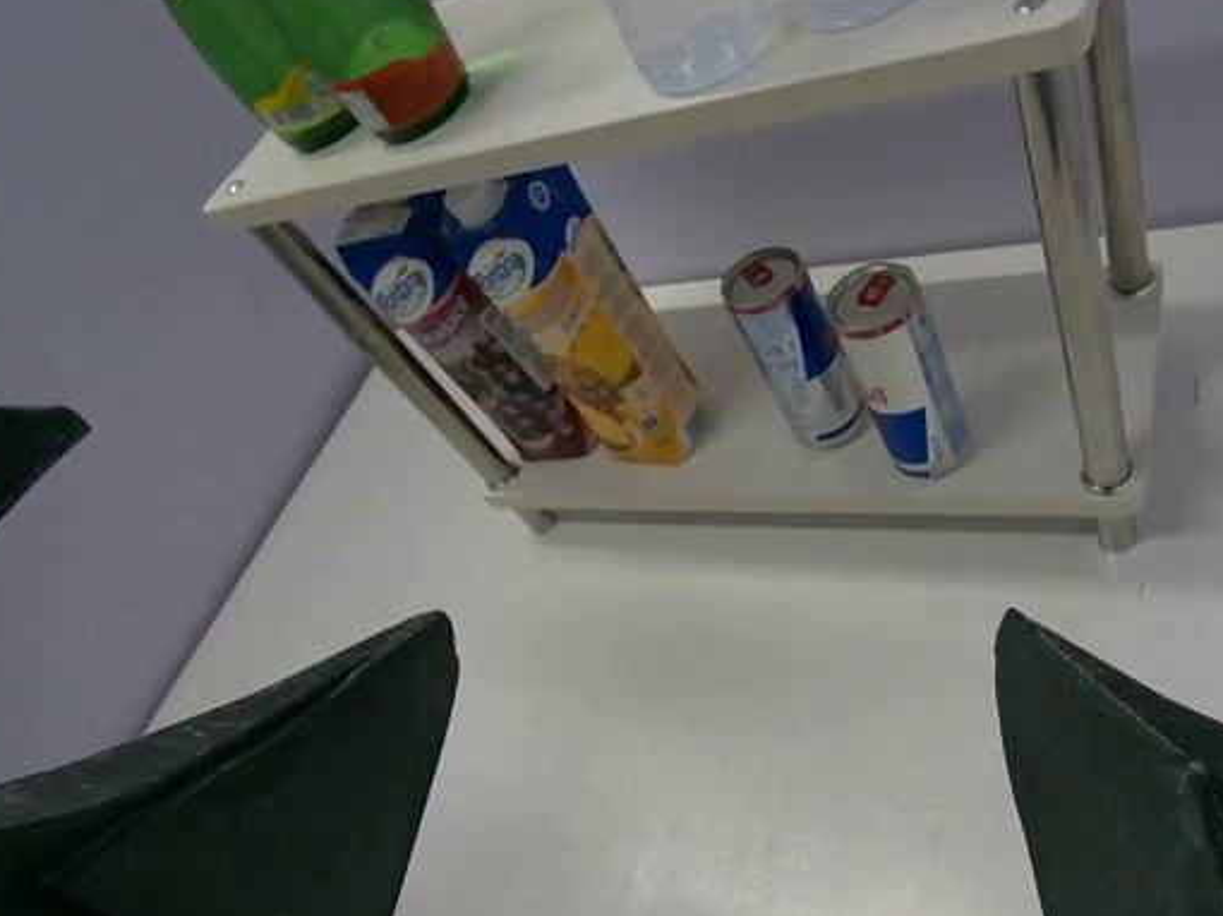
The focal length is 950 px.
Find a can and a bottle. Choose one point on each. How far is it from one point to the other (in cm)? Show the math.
Can: pixel (773, 303), depth ≈ 54.5 cm
Bottle: pixel (214, 3), depth ≈ 46.7 cm
Offset across the image ≈ 31.2 cm
Depth offset = 54.5 - 46.7 = 7.8 cm
Total distance = √(offset across the image² + depth offset²) = √(31.2² + 7.8²) = 32.2 cm
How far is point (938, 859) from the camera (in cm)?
52.1
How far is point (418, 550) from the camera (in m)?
0.851
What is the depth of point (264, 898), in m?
0.093
